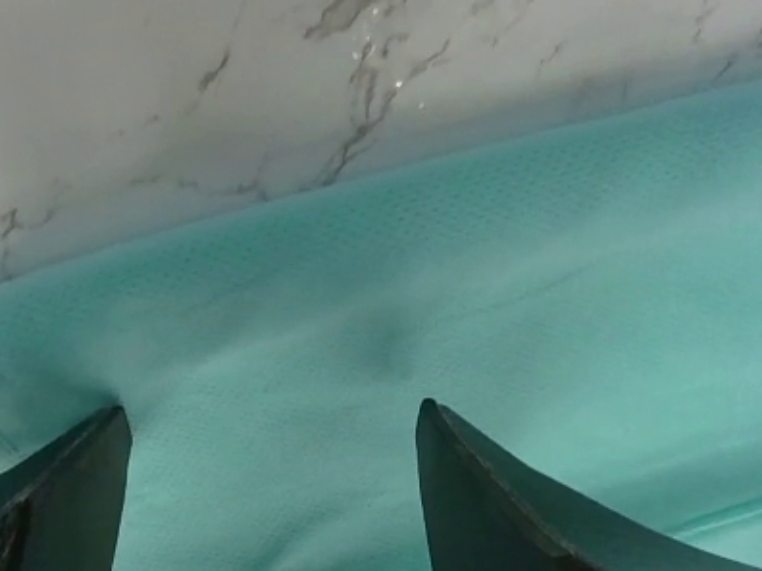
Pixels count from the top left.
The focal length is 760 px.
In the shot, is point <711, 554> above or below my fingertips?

In the shot, point <711, 554> is below the fingertips.

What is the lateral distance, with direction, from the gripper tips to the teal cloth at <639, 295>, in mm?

Maybe 77 millimetres right.

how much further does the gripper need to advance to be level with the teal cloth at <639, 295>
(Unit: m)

Estimated 0.024 metres.

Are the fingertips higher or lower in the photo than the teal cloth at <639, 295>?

In the photo, the fingertips appear lower than the teal cloth at <639, 295>.

